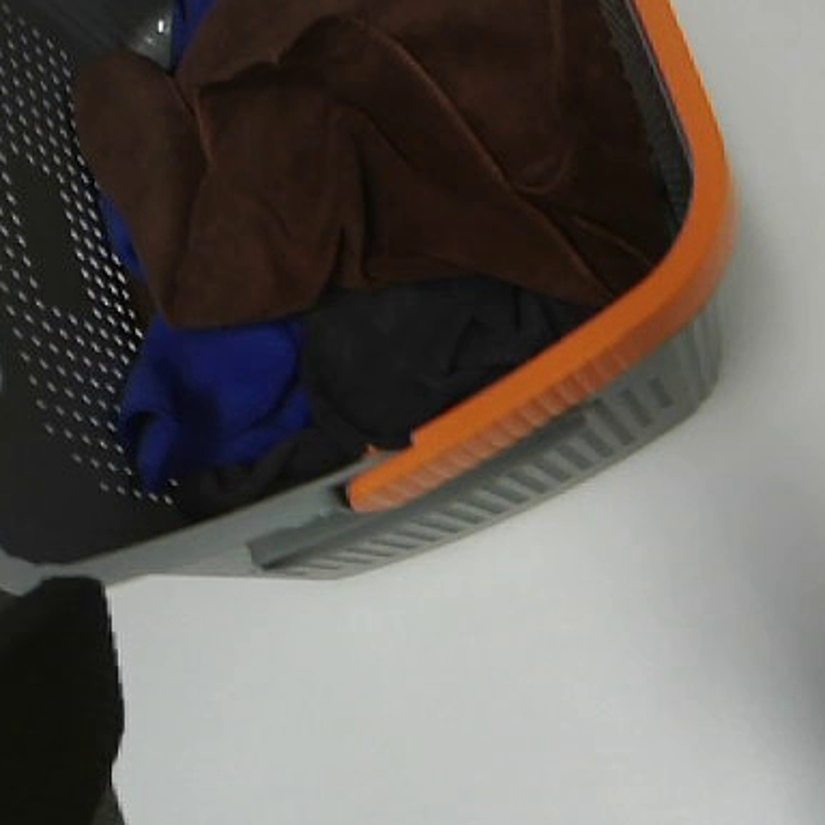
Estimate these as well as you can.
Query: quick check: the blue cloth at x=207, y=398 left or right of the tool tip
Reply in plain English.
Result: Compared with the jaws, the blue cloth at x=207, y=398 is off to the left.
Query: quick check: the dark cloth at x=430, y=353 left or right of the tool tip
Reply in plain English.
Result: Compared with the jaws, the dark cloth at x=430, y=353 is off to the left.
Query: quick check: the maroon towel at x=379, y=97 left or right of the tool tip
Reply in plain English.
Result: Compared with the jaws, the maroon towel at x=379, y=97 is off to the left.
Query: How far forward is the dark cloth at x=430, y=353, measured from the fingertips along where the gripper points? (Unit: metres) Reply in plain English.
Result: In the gripper's forward direction, the gap from the tips to the dark cloth at x=430, y=353 measures 0.304 metres.
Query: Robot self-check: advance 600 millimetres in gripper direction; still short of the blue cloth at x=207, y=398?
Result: Nope.
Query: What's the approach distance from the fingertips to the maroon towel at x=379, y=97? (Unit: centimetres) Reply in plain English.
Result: In the pointing direction, the distance still to close between the jaws and the maroon towel at x=379, y=97 is 37.4 centimetres.
